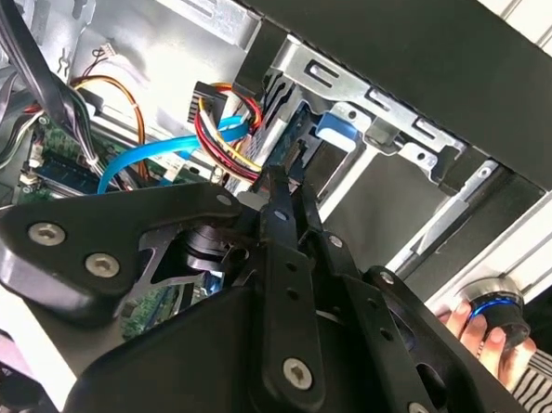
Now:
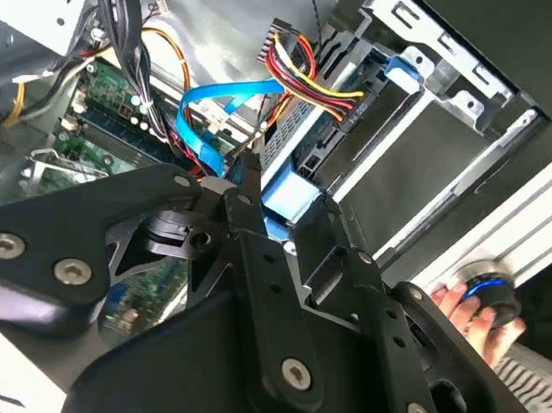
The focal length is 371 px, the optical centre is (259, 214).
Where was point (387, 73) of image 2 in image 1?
[318, 132]
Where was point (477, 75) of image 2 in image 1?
[419, 130]
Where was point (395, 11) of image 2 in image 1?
[309, 70]
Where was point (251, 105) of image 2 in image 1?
hidden
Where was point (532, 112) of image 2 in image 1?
[491, 163]
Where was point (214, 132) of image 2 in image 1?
[172, 176]
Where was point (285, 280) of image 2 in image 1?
on the gripper
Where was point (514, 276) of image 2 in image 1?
[523, 291]
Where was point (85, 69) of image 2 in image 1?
[38, 121]
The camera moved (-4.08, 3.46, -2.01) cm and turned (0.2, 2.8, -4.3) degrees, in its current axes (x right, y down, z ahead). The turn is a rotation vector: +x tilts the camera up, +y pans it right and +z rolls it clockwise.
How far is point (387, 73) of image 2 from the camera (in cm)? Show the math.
Match in image 1: (318, 132)
Lens distortion: small
Without the rotation = (318, 132) rotated by (-0.2, -2.8, 4.3) degrees = (305, 138)
Shift in x = 305 - 387 = -82 px
Pixels from centre = 305 - 259 = 46 px
Depth = (focal length * move right - pixels from centre * move ahead) / shift = (371 * (-4.08) - 46 * (-2.01)) / (-82) = (-1513.68 - (-92.46)) / (-82) = -1421.22 / (-82) = 17.3 cm
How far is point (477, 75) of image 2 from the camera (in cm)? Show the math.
Match in image 1: (419, 130)
Lens distortion: small
Without the rotation = (419, 130) rotated by (-0.2, -2.8, 4.3) degrees = (403, 144)
Shift in x = 403 - 477 = -74 px
Pixels from centre = 403 - 259 = 144 px
Depth = (focal length * move right - pixels from centre * move ahead) / shift = (371 * (-4.08) - 144 * (-2.01)) / (-74) = (-1513.68 - (-289.44)) / (-74) = -1224.24 / (-74) = 16.5 cm
